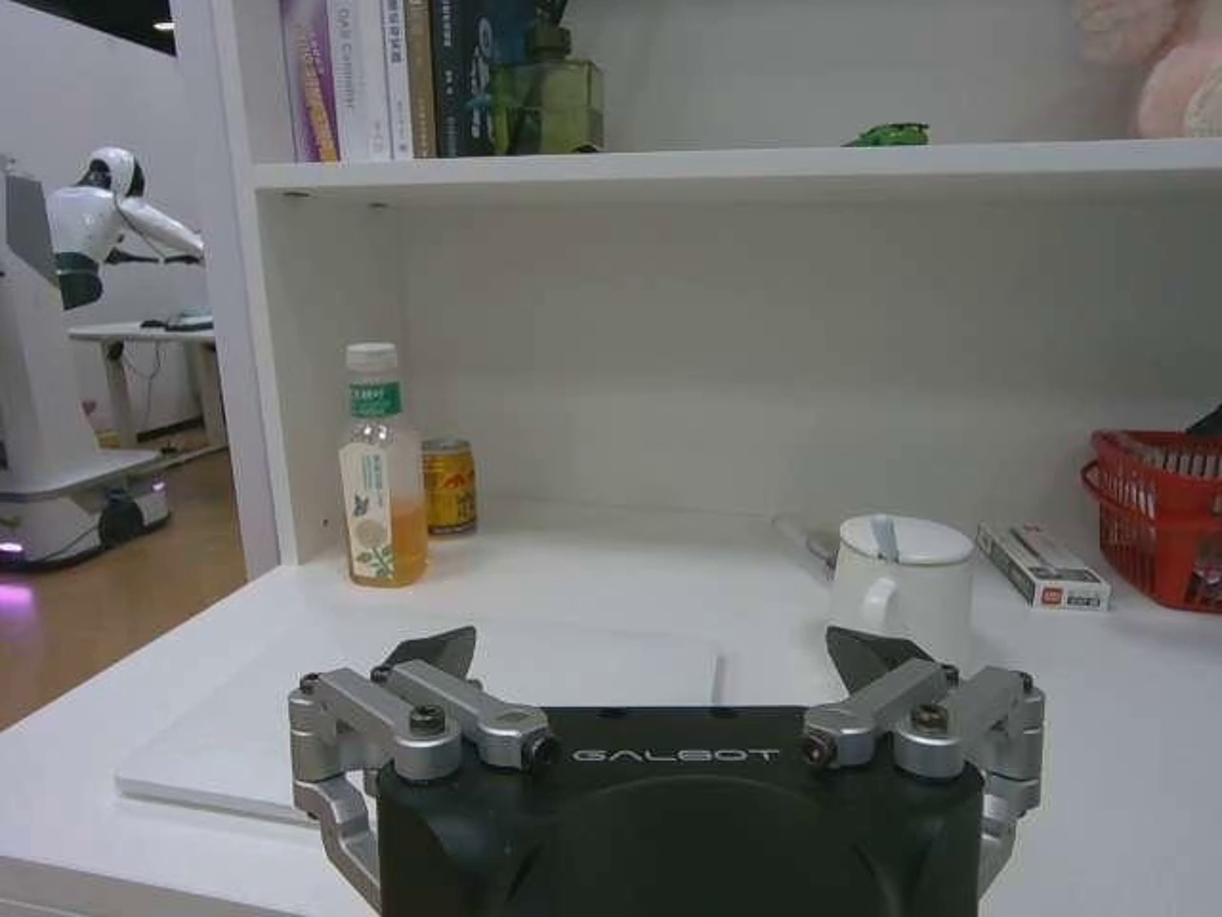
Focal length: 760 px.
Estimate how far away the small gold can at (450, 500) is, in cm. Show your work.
True span ≈ 9.4 cm
Edge pixels: (447, 440), (453, 534)
Span in the image = √((453 − 447)² + (534 − 440)²) = 94 px
Depth = focal length × true span / span in the image = 760 × 9.4 / 94 = 76.0 cm
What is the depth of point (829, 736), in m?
0.14
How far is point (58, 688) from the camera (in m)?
1.84
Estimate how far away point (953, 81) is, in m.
0.68
